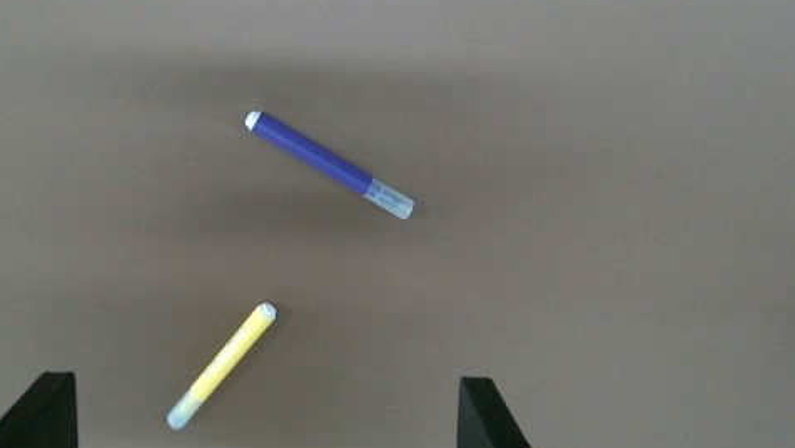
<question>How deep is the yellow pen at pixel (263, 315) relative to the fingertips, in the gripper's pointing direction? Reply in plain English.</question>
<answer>About 314 millimetres along the axis.</answer>
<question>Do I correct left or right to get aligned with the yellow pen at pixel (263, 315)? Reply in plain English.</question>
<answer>Left, that's it.</answer>
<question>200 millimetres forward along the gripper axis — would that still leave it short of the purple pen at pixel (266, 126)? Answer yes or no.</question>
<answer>yes</answer>
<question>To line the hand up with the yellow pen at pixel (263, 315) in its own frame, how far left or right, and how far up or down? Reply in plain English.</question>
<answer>The gripper should go 26 millimetres to the left and 92 millimetres down.</answer>
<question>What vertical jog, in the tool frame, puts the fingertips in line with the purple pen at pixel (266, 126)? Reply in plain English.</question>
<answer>The gripper's vertical error to the purple pen at pixel (266, 126), expressed in its own frame, is 51 millimetres up.</answer>
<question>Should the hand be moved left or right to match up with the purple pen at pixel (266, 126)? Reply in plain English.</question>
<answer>Left.</answer>
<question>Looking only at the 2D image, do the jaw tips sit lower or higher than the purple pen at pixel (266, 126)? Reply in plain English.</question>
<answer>In the 2D image, the jaw tips appear lower than the purple pen at pixel (266, 126).</answer>
